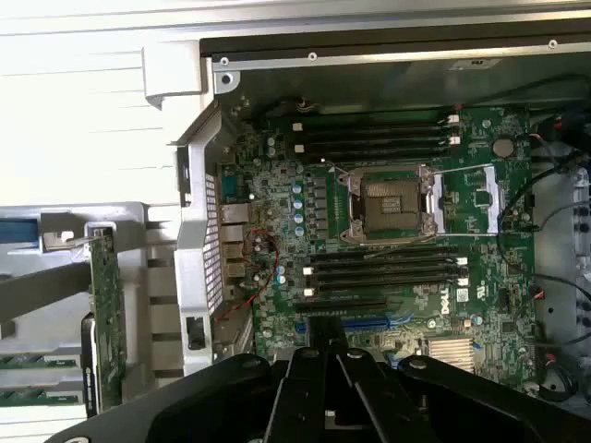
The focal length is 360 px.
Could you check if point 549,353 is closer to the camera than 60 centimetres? yes
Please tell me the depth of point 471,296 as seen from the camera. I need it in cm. 36.6 centimetres
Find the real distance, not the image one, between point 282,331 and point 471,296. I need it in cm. 19.5 centimetres
